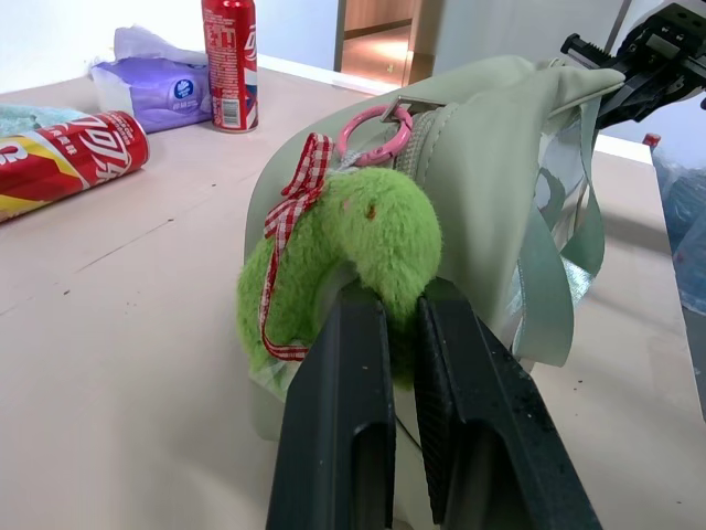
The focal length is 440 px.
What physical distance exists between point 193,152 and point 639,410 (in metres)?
0.43

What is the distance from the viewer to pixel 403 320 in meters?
0.08

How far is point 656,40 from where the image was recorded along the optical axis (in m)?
0.27

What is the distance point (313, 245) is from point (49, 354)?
205mm

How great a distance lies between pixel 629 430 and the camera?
23.3cm

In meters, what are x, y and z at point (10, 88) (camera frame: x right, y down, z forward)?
(-0.431, -0.222, 0.533)

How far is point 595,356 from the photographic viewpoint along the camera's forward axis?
0.28 metres

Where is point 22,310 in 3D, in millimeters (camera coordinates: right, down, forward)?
(-197, 27, 252)

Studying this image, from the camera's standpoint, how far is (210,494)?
0.18 meters

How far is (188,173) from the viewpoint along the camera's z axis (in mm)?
410

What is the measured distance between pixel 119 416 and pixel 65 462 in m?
0.03

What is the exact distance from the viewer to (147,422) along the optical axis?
0.20 meters

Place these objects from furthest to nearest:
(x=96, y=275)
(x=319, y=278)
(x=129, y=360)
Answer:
(x=96, y=275) → (x=129, y=360) → (x=319, y=278)

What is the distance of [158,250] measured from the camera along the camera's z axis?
313mm

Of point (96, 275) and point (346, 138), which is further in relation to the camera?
point (96, 275)

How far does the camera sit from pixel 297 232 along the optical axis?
0.10 metres

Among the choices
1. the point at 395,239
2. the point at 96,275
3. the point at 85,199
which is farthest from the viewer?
the point at 85,199

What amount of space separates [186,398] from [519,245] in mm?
181

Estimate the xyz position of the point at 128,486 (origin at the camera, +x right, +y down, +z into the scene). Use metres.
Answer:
(-0.095, 0.093, 0.179)

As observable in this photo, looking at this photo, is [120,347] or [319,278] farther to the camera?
[120,347]

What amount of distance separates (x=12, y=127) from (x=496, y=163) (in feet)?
1.49

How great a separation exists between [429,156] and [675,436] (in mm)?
232

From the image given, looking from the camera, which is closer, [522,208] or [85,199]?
[522,208]
